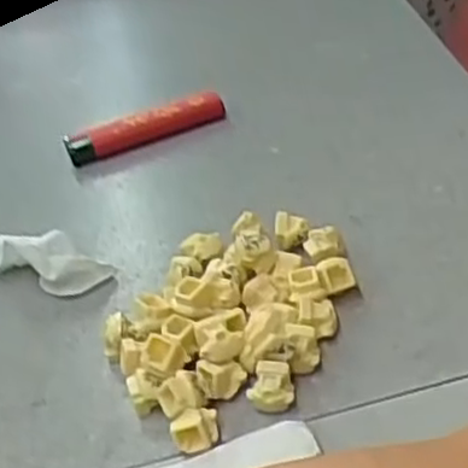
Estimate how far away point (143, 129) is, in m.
0.42
